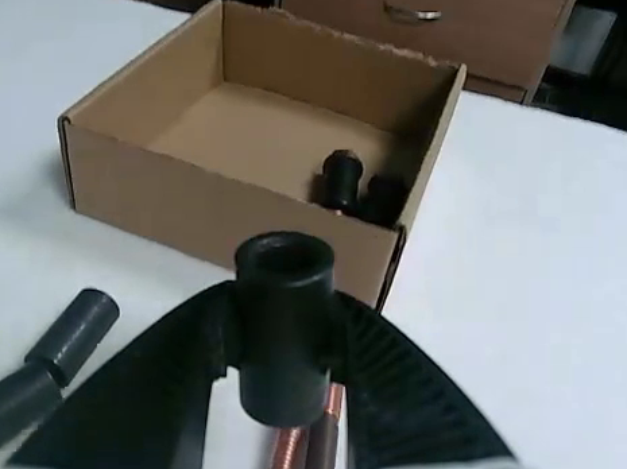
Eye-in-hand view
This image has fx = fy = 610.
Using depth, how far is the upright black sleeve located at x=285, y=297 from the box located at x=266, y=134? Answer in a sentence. Measured point to point, the upright black sleeve located at x=285, y=297 and the box located at x=266, y=134 are 25.0 centimeters apart.
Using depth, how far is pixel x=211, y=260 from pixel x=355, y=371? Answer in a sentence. Measured point to point, pixel x=211, y=260 and pixel x=355, y=371 are 17.9 centimeters apart.
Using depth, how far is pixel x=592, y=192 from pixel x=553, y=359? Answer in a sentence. Measured point to point, pixel x=592, y=192 and pixel x=553, y=359 are 14.1 centimeters apart.
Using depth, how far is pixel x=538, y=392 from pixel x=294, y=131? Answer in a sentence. Measured point to point, pixel x=538, y=392 and pixel x=294, y=131 are 19.7 centimeters apart.
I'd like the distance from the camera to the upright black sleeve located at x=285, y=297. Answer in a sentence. In this image, the depth of the upright black sleeve located at x=285, y=297 is roughly 11.7 centimeters.
